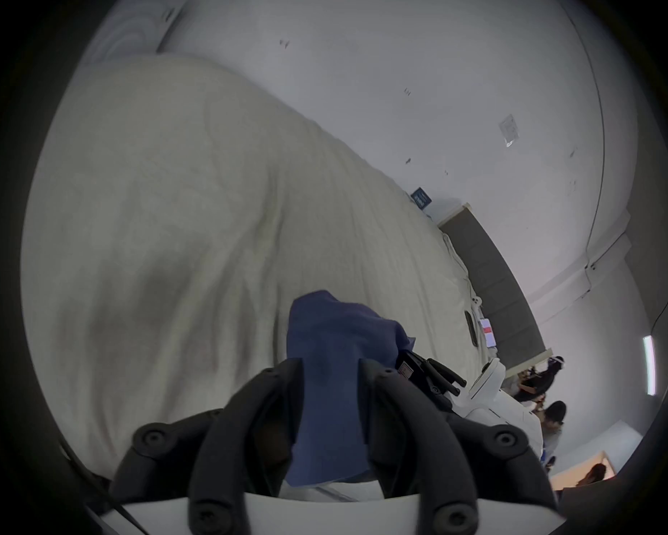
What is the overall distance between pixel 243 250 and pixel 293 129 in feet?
1.581

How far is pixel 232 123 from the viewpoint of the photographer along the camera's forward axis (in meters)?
0.295

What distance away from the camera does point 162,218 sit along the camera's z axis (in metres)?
0.140

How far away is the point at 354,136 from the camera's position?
977 mm

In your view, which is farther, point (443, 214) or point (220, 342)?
point (443, 214)

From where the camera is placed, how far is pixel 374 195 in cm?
62.8

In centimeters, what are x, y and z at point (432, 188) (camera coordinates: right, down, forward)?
(69.0, -55.9, 126.6)

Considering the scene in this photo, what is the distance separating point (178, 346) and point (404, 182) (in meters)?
1.402

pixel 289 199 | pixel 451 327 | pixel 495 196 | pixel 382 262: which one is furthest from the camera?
pixel 495 196

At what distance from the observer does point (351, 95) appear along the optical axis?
31.24 inches

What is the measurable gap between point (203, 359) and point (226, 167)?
23.3cm

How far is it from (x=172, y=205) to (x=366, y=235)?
1.110ft

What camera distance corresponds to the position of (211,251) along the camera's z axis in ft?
0.541

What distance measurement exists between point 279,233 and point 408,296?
295 millimetres

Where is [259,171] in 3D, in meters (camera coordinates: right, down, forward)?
(-0.111, -0.143, 0.273)

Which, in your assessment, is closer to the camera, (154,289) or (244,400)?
(244,400)

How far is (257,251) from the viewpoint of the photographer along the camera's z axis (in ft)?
0.666

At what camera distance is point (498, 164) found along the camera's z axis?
3.529 feet

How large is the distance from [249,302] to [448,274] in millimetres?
856

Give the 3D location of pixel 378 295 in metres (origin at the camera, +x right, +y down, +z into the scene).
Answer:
(0.073, 0.046, 0.327)

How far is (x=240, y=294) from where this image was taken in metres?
0.167

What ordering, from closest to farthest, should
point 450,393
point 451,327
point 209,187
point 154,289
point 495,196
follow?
point 154,289 < point 450,393 < point 209,187 < point 451,327 < point 495,196

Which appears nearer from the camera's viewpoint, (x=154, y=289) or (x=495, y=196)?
(x=154, y=289)
